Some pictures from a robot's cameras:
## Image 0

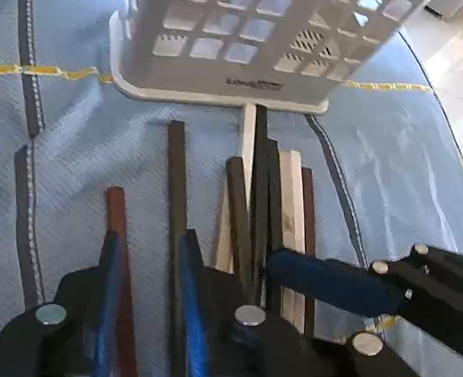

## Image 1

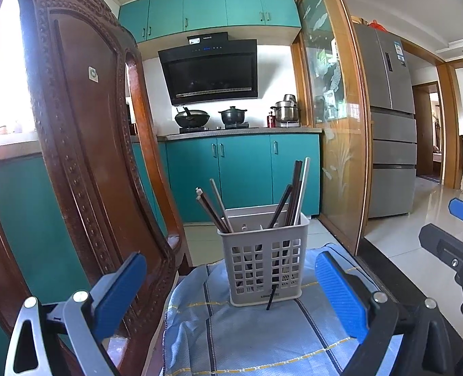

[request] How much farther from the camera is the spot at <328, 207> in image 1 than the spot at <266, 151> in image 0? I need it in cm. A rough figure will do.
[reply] 129 cm.
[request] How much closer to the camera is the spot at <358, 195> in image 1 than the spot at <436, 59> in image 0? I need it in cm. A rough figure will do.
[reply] 41 cm.
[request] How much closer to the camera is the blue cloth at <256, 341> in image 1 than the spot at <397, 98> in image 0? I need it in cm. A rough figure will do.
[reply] 5 cm.
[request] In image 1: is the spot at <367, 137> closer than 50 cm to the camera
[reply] No.
